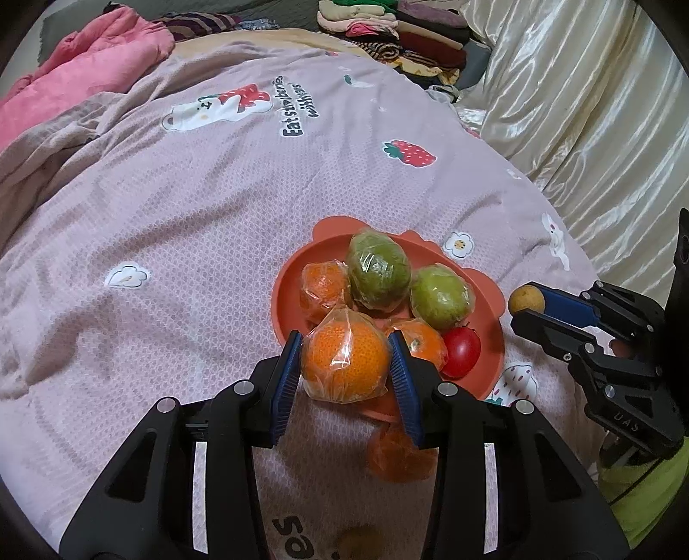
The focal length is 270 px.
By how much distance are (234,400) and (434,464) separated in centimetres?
10.1

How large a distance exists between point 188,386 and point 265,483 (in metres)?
0.067

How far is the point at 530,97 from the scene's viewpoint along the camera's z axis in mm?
849

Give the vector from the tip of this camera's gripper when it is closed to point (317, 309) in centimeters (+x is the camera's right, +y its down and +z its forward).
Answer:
(-1.5, -1.6, 1.8)

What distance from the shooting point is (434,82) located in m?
1.208

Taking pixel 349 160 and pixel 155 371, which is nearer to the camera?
pixel 155 371

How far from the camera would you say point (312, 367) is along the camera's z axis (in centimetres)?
9.8

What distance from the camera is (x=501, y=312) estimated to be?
0.560ft

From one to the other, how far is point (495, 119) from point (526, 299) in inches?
53.10

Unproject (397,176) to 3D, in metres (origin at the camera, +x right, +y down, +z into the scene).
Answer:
(0.055, -0.103, 0.258)

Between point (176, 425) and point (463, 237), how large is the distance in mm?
249

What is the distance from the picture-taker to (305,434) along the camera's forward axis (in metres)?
0.123

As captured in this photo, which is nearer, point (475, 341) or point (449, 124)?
point (475, 341)

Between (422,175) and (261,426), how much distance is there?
0.282 m

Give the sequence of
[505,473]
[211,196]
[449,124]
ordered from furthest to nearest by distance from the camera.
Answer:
1. [449,124]
2. [211,196]
3. [505,473]

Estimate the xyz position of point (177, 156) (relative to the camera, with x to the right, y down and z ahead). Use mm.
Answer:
(-161, -115, 199)

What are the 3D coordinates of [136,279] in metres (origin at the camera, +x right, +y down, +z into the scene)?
(-0.132, 0.002, 0.130)

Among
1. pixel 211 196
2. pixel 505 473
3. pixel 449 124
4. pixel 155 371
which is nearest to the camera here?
pixel 505 473

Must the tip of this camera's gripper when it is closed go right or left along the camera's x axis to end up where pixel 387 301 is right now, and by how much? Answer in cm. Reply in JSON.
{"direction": "right", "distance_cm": 2.7}

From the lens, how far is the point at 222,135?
231 millimetres

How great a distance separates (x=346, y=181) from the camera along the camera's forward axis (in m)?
0.235

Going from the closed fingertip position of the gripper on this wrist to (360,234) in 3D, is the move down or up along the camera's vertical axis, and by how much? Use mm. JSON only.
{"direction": "up", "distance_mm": 62}

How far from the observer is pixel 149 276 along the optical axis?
0.452 ft

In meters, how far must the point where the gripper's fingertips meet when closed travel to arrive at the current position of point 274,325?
0.040

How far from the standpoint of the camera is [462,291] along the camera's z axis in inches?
6.17

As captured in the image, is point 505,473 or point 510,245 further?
point 510,245

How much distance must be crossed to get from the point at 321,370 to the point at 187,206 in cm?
15.3
